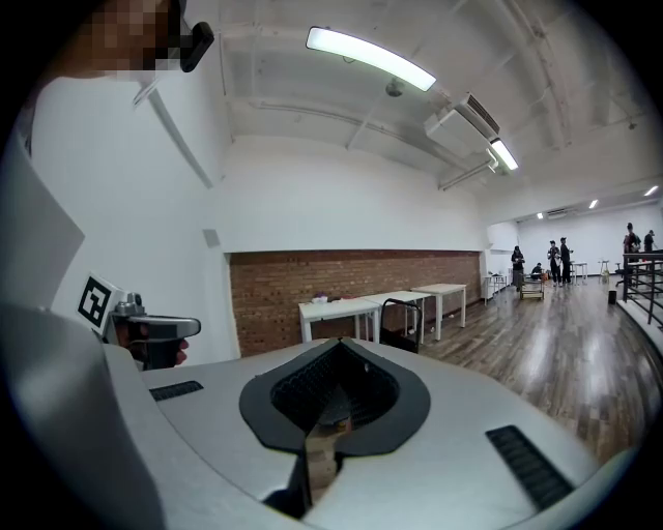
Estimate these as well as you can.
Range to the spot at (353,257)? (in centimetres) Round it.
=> 221 centimetres.
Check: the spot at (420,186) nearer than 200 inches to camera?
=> Yep.
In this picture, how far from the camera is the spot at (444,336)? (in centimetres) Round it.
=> 202 centimetres.
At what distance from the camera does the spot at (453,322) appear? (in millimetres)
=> 2484 millimetres.
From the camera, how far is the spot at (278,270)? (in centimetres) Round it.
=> 186 centimetres.
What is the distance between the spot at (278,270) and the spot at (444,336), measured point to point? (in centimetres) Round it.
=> 261 centimetres.
